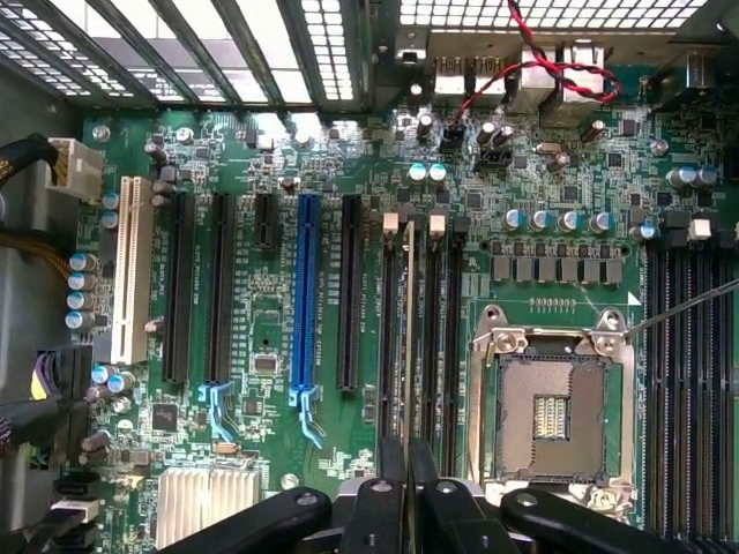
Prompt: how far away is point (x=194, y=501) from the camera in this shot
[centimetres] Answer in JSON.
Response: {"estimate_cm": 20.9}

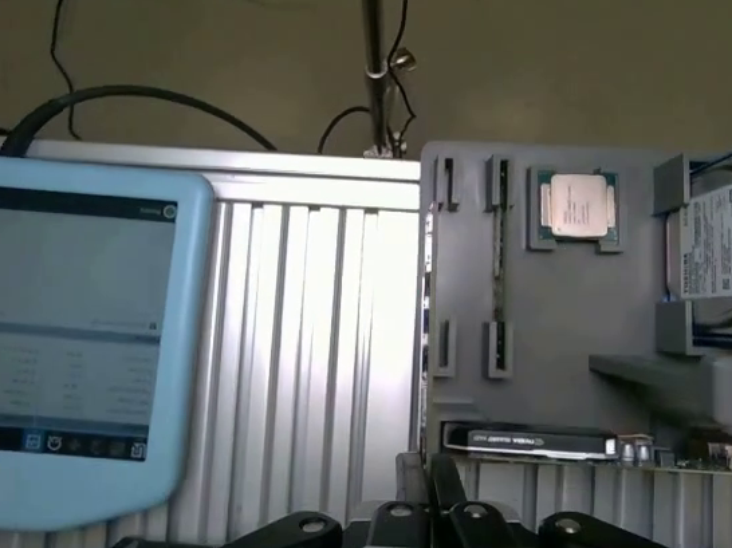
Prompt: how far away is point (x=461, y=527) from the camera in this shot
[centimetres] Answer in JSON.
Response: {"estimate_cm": 10.1}

